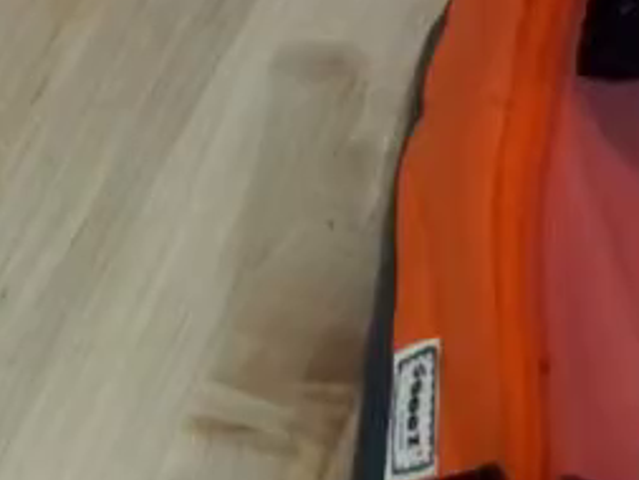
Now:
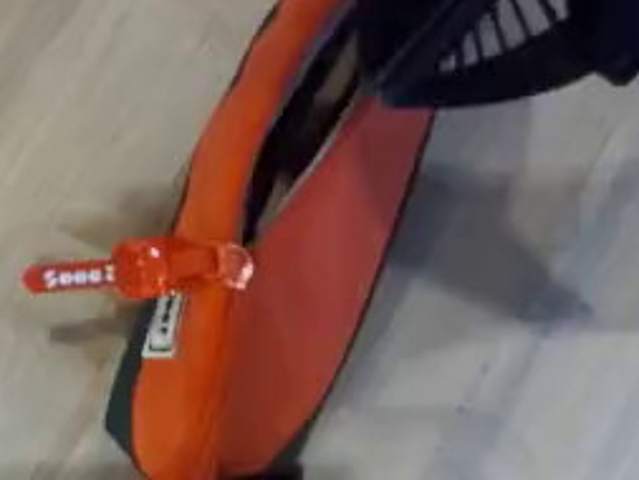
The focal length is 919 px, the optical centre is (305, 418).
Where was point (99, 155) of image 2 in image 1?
[246, 277]
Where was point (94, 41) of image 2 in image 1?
[221, 143]
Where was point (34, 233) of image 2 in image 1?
[176, 390]
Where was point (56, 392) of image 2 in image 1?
out of view
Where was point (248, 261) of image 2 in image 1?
moved
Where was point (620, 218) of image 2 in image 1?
out of view
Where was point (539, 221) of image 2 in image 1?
out of view
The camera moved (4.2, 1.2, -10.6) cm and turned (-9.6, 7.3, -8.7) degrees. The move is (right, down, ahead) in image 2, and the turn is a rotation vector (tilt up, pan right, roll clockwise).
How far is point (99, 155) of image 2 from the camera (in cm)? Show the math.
Same point in image 1: (246, 277)
Lens distortion: small
Corrected for the turn = (246, 277) rotated by (9.6, -7.3, 8.7) degrees = (158, 93)
Disparity in y = 93 − 155 = -62 px
Pixels from centre = 93 − 418 = -325 px
Depth = (focal length × move down − pixels from centre × move ahead) ÷ disparity = (919 × 1.2 − (-325) × (-10.6)) ÷ (-62) = (1102.8 − 3445) ÷ (-62) = -2342.2 ÷ (-62) = 37.8 cm
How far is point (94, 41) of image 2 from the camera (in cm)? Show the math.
Same point in image 1: (221, 143)
Lens distortion: small
Corrected for the turn = (221, 143) rotated by (9.6, -7.3, 8.7) degrees = (150, -62)
Disparity in y = -62 − 41 = -103 px
Pixels from centre = -62 − 418 = -480 px
Depth = (focal length × move down − pixels from centre × move ahead) ÷ disparity = (919 × 1.2 − (-480) × (-10.6)) ÷ (-103) = (1102.8 − 5088) ÷ (-103) = -3985.2 ÷ (-103) = 38.7 cm
